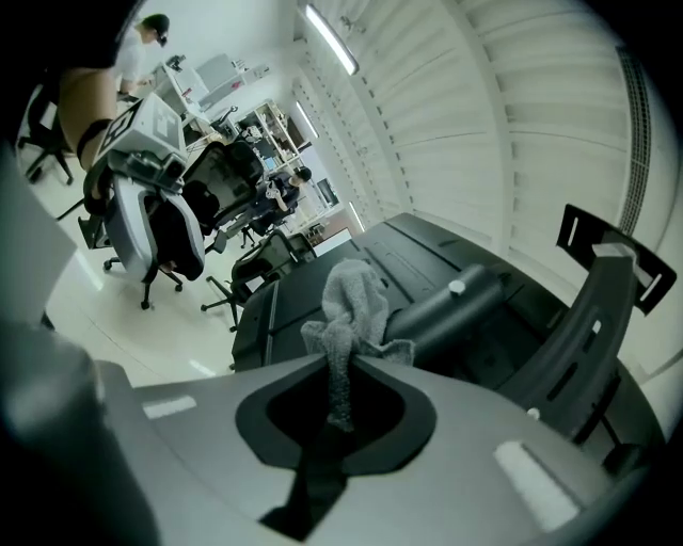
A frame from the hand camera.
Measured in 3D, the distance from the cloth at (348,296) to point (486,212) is 6.4 ft.
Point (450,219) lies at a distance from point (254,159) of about 7.5 ft.
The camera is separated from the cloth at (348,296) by 0.4 ft.
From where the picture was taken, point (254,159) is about 3.1 ft away.
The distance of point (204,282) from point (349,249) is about 5.7 ft.
